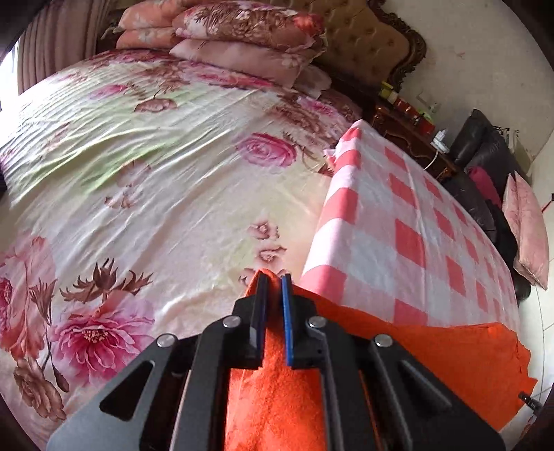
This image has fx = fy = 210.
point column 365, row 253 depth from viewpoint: 188 millimeters
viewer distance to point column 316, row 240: 208 millimeters
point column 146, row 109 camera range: 408 millimeters
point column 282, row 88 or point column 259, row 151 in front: point column 259, row 151
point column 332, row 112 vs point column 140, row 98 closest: point column 140, row 98
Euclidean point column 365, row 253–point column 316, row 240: 49 millimeters
